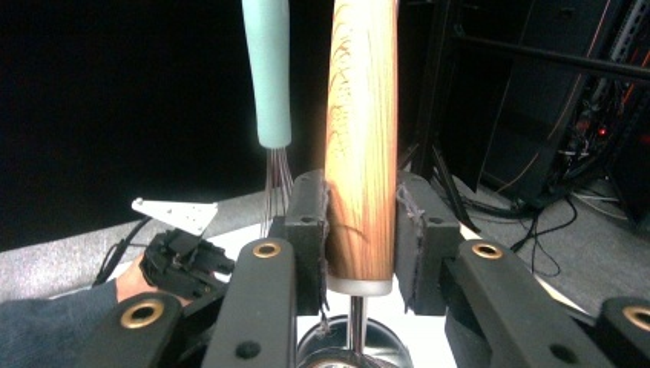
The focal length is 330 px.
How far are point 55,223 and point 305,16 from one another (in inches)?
45.60

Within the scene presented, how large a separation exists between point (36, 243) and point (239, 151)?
2.609 feet

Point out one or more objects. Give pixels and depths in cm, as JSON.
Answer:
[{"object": "teal handle", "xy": [269, 69], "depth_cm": 18.2}]

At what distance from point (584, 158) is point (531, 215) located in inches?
15.25

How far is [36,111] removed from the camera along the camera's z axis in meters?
0.975

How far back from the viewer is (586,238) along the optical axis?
4.796 ft

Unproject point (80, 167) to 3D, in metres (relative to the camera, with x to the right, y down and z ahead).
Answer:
(-0.825, -0.052, 1.118)

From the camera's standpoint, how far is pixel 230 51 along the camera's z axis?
1.136m

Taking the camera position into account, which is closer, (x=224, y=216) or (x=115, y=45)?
(x=115, y=45)

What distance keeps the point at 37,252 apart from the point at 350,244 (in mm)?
1759

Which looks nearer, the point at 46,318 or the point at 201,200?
the point at 46,318

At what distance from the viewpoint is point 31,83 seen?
937 mm

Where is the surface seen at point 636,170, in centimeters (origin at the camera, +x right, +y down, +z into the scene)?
(137.8, -5.5, 146.0)

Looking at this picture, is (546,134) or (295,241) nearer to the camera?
(295,241)

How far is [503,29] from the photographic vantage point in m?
1.343

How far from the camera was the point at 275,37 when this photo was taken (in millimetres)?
172

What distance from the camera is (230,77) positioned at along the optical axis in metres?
1.182

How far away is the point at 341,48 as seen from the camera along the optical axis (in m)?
0.118
